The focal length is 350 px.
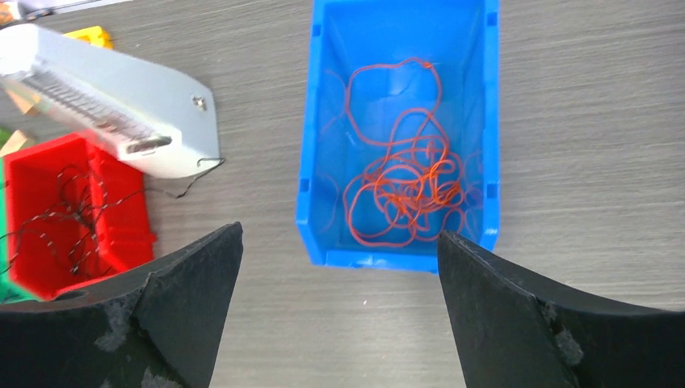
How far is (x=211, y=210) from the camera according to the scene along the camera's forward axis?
16.45 inches

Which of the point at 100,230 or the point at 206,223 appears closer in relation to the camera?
the point at 100,230

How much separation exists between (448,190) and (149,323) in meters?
0.32

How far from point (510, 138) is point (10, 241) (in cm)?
54.3

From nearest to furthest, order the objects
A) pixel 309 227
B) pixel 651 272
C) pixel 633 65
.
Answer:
pixel 309 227 < pixel 651 272 < pixel 633 65

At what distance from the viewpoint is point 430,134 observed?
1.229 ft

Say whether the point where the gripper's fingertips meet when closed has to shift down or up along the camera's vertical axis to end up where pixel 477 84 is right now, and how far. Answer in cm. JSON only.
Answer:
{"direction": "up", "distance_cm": 11.0}

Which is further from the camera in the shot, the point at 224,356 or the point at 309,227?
the point at 224,356

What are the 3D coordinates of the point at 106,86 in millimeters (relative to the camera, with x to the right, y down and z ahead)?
(-203, -92, 294)

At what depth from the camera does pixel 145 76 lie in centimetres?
33.9

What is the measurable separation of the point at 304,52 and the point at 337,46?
0.10 metres

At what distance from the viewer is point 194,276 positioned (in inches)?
4.09

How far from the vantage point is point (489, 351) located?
0.317ft

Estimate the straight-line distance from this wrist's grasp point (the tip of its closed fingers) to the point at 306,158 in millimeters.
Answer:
144

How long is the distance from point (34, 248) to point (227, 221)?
0.22 metres

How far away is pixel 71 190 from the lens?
44.7cm

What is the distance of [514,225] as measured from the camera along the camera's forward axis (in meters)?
0.35

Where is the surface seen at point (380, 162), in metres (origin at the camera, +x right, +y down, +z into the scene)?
(0.039, -0.036, 0.381)

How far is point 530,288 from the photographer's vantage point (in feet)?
0.27

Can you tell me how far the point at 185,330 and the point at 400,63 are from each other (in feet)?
1.17

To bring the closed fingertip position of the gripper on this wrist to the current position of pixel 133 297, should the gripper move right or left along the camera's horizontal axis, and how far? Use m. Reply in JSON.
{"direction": "left", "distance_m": 0.042}

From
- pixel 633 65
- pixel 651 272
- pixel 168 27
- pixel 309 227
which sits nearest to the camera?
pixel 309 227

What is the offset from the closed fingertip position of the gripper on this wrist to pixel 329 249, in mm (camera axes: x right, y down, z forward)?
(-11, 34, 179)

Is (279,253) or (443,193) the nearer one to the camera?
(443,193)

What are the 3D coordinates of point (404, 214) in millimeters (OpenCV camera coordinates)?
(63, 20, 366)

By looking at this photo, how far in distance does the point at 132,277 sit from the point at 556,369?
0.10 meters

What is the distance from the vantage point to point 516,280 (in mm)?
88
